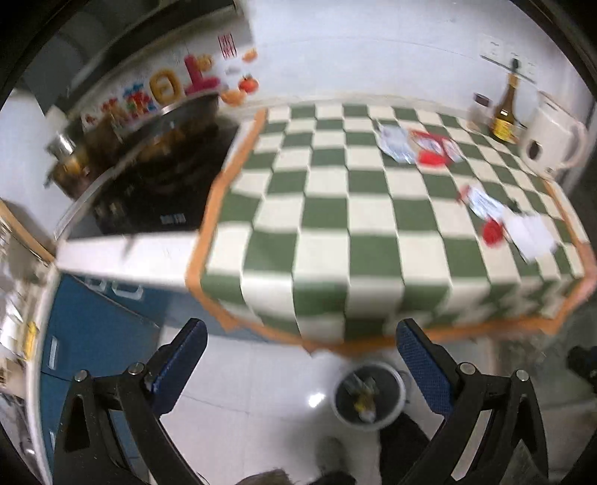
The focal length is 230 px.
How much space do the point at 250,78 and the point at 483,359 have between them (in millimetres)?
1520

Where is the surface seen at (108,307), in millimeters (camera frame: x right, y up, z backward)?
(-827, -234, -706)

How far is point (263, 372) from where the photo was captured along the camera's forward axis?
943 millimetres

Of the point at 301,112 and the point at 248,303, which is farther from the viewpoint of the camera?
the point at 301,112

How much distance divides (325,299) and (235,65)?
687mm

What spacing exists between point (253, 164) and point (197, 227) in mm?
192

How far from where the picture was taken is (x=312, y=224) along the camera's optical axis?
361 millimetres

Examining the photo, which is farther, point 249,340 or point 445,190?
point 249,340

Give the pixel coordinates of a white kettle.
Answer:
(552,142)

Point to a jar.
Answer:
(480, 112)

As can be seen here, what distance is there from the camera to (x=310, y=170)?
441 millimetres

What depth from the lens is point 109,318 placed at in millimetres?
702

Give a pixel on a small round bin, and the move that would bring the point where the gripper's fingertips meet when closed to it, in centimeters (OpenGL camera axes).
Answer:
(369, 396), offset (24.5, -47.6, -54.9)

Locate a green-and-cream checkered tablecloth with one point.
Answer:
[336,209]

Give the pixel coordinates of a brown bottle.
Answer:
(506, 112)

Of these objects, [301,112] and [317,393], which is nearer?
[301,112]

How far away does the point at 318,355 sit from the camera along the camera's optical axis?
0.960 m

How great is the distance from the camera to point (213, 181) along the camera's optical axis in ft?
1.539

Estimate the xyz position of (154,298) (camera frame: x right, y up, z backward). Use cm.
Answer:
(-42.4, -13.1, -55.4)

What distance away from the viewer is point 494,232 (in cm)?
30.5

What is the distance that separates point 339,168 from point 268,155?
0.173m

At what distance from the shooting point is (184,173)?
467mm

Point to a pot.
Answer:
(76, 177)
